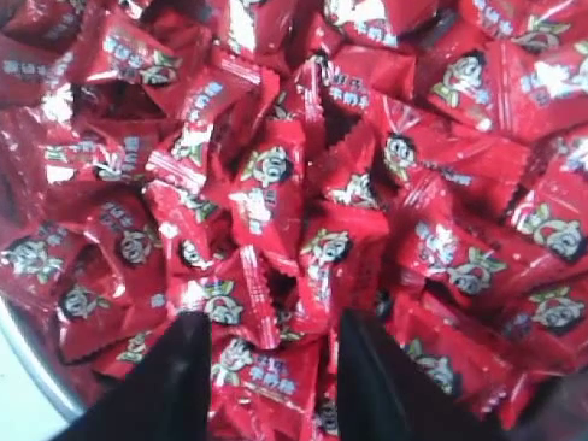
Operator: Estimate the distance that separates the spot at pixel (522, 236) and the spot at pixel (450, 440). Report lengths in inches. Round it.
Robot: ~4 in
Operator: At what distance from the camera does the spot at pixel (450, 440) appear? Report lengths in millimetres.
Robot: ~75 mm
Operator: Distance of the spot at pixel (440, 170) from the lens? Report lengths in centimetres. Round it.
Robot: ~16 cm
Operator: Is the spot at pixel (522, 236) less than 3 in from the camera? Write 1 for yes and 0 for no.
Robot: 0
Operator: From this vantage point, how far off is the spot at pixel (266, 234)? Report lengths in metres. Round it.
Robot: ~0.17 m
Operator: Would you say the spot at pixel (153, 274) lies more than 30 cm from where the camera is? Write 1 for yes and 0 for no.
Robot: 0
